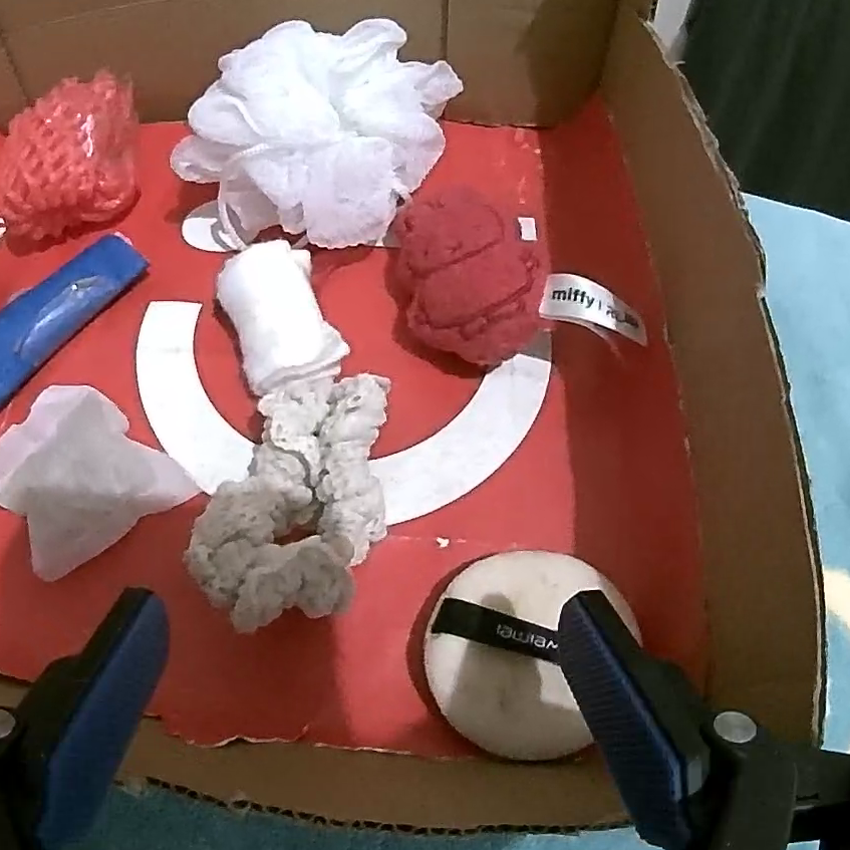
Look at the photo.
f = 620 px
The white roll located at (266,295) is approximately 2.6 centimetres in width.
